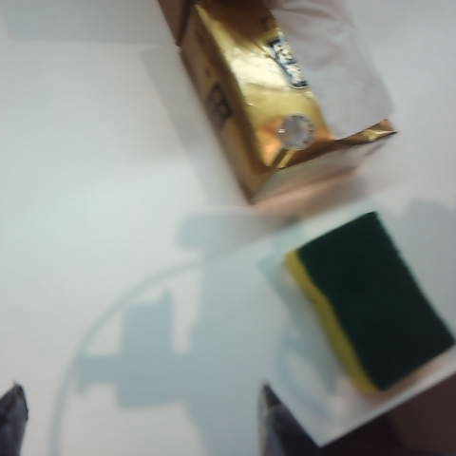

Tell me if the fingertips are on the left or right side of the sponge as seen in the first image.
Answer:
Left.
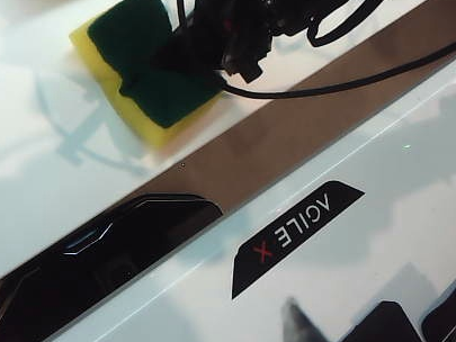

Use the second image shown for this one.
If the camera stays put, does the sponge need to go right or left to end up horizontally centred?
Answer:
Right.
